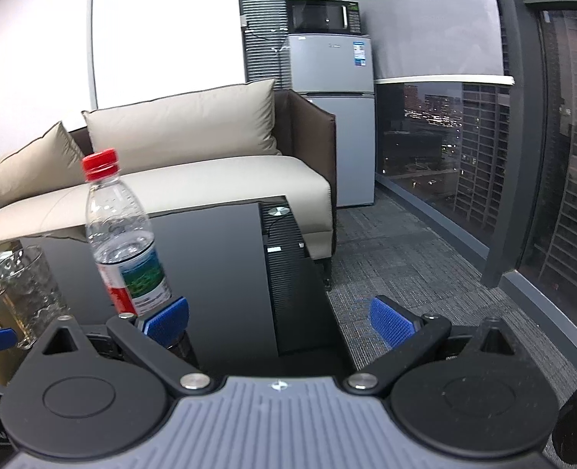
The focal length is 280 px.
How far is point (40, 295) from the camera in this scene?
22.0 centimetres

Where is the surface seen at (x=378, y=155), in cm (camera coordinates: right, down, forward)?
(61.0, -53.0, 180.6)

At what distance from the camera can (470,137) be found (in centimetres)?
92.8

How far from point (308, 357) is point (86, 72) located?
192.5 cm

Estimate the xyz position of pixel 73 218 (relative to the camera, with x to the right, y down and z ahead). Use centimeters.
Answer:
(-71.2, -5.0, 75.2)

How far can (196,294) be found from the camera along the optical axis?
1.074 ft

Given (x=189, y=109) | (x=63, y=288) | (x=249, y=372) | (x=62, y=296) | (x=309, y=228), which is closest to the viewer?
(x=249, y=372)

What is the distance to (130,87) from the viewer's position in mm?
1342

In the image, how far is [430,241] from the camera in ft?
4.32

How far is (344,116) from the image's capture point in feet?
4.89

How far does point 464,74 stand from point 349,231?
0.97 m

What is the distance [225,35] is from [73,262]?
149.2 centimetres

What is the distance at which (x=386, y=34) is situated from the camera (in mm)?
1194

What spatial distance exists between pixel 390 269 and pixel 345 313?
1.097 ft

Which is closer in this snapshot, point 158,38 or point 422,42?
point 422,42

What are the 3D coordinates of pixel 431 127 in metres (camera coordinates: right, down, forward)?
(0.685, -0.504, 1.170)

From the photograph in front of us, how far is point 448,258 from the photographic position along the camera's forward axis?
3.863 feet

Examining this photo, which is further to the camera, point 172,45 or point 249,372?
point 172,45

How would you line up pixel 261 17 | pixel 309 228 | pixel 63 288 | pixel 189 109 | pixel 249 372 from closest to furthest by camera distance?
pixel 249 372, pixel 63 288, pixel 309 228, pixel 189 109, pixel 261 17

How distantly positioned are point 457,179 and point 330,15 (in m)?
1.19

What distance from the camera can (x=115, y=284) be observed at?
22.0cm

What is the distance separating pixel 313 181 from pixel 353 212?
0.87 meters

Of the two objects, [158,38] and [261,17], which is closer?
[158,38]
